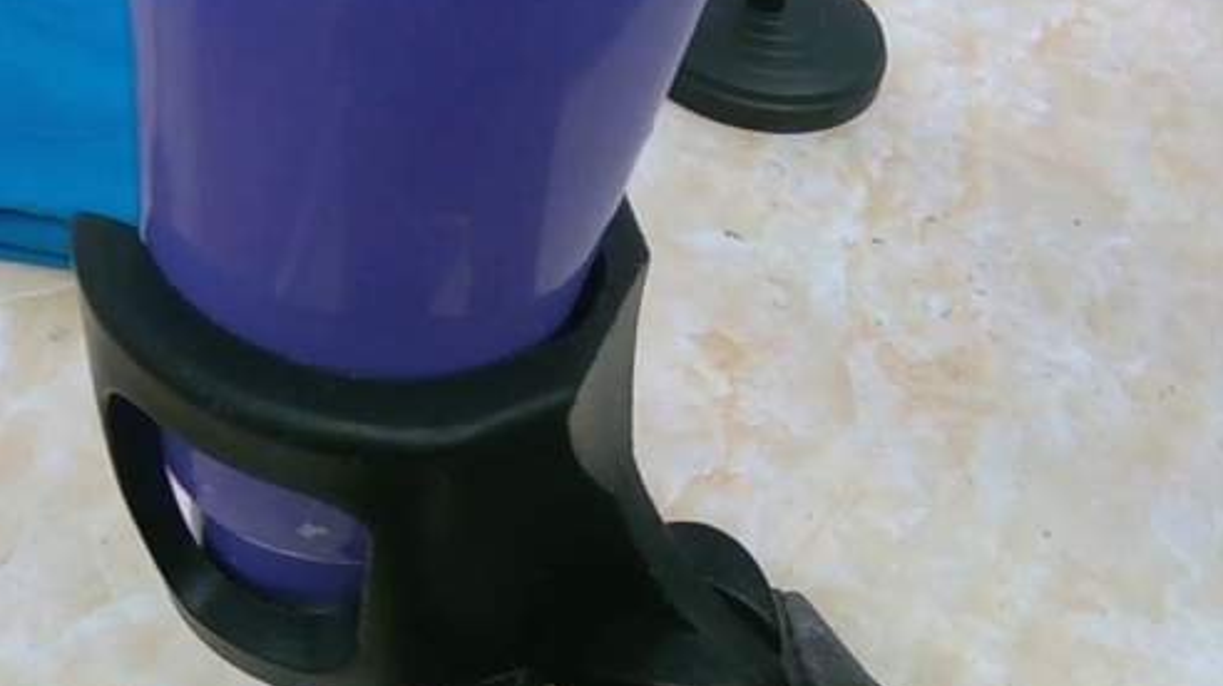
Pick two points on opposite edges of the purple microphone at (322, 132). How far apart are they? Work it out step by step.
True size: about 3.2 cm
Opposite edges: (140, 132), (647, 132)
Apparent size = 647 - 140 = 507 px
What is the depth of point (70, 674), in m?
0.263
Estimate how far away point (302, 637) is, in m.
0.095
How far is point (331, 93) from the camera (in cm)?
6.0
